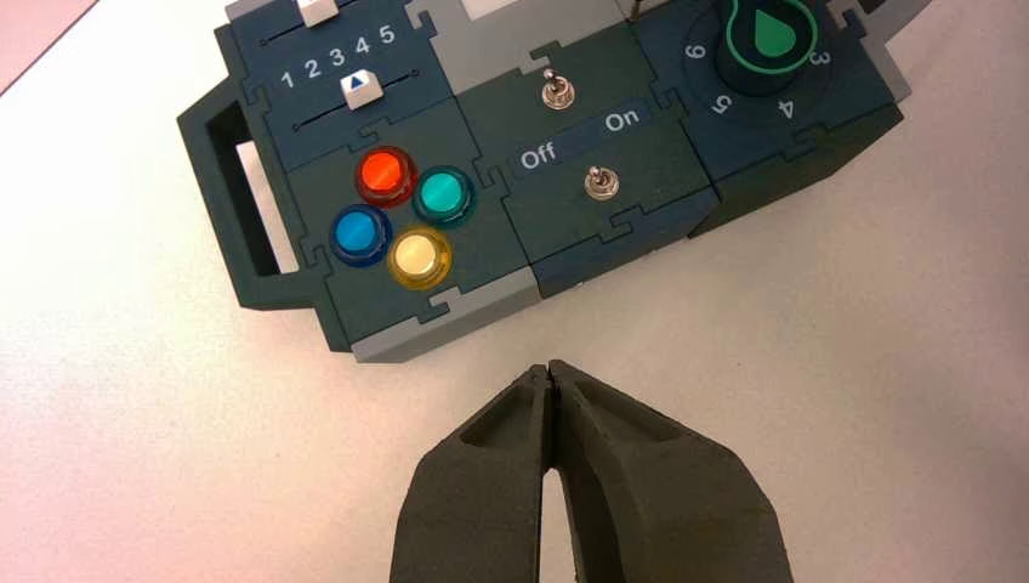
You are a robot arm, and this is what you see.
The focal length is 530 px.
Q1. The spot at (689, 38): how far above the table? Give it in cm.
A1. about 8.5 cm

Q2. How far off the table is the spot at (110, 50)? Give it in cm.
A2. about 0.0 cm

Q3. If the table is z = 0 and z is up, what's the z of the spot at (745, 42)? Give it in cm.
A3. about 10.5 cm

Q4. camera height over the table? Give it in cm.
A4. about 34.2 cm

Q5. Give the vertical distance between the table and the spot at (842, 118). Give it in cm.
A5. about 8.7 cm

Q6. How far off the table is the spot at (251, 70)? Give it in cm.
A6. about 8.4 cm

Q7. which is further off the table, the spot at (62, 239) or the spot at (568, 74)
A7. the spot at (568, 74)

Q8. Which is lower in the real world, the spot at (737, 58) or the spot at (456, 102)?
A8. the spot at (456, 102)

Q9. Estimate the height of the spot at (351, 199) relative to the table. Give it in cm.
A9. about 8.5 cm

